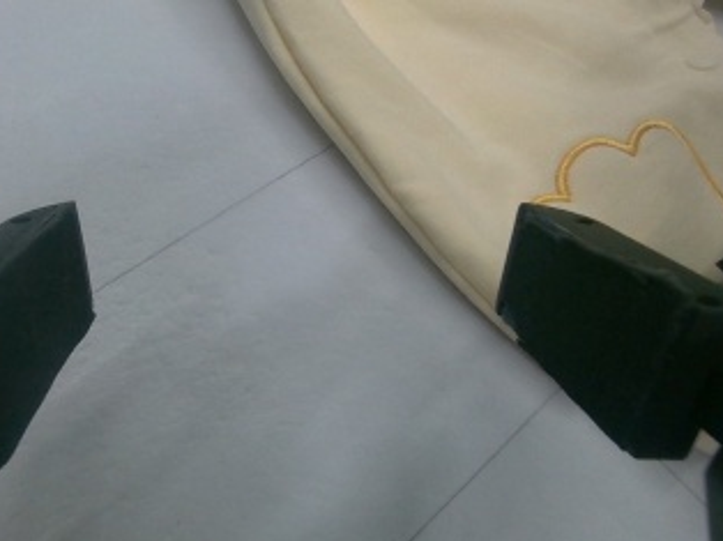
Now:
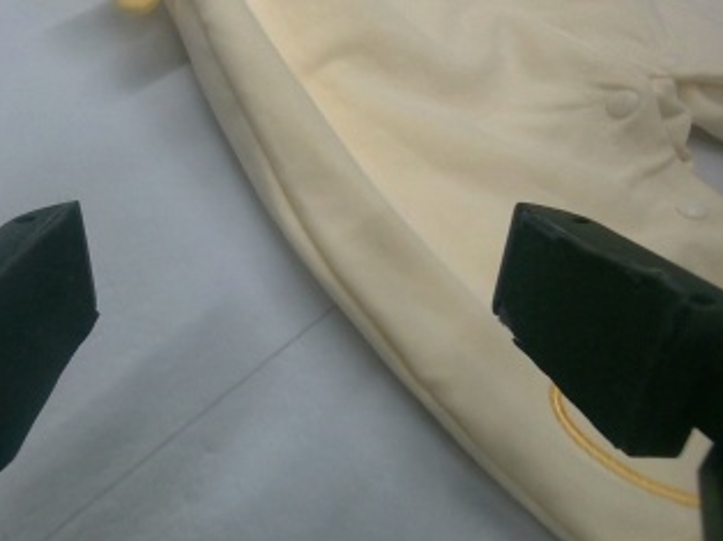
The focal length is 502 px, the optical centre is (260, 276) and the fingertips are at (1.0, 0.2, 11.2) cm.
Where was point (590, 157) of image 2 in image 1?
[604, 15]
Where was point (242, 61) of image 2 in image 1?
out of view
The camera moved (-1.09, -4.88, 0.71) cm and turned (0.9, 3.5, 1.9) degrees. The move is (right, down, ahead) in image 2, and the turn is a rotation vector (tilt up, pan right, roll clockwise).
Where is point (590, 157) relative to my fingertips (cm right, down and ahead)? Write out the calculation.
Same point in image 1: (604, 15)
Lens distortion: small
Corrected for the turn = (604, 15) rotated by (-0.9, -3.5, -1.9) degrees = (550, 24)
Shift in y = 24 - 157 = -133 px
Pixels from centre = 24 - 276 = -252 px
Depth = (focal length · move down - pixels from centre · move ahead) / shift = (502 · (-4.88) - (-252) · 0.71) / (-133) = (-2449.76 - (-178.92)) / (-133) = -2270.84 / (-133) = 17.1 cm
Right of the camera ≈ 11.4 cm
Down from the camera ≈ -4.1 cm
From the fingertips = (right, down, depth) - fingertips = (11.4, -4.1, 17.1) - (1.0, 0.2, 11.2) = (10.4, -4.3, 5.9) cm
Is that point where the fingertips would close? no
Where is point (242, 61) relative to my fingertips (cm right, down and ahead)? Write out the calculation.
Same point in image 1: out of view, so can't triangulate
Estimated depth ≈ 15.9 cm
Right of the camera = (x - centre x) · depth / focal length = (242 - 260) · 15.9 / 502 = -0.6 cm
Down from the camera = (y - centre y) · depth / focal length = (61 - 276) · 15.9 / 502 = -6.8 cm
From the fingertips = (right, down, depth) - fingertips = (-0.6, -6.8, 15.9) - (1.0, 0.2, 11.2) = (-1.6, -7.0, 4.7) cm
Is that point where the fingertips would close? no
